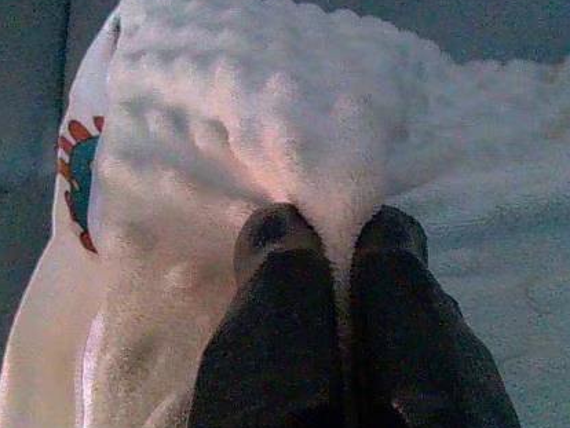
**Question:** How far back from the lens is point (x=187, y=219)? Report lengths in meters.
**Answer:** 0.109 meters from the camera.

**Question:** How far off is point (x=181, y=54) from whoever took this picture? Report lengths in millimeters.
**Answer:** The depth is 134 millimeters.

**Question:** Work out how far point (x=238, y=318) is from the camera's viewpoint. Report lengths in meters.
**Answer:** I'd say 0.069 meters.

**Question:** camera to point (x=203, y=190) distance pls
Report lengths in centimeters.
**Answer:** The camera is 11.1 centimeters from point (x=203, y=190).

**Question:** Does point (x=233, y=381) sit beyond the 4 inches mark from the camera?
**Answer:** No.

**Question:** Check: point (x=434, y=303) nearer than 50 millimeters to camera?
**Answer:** No.

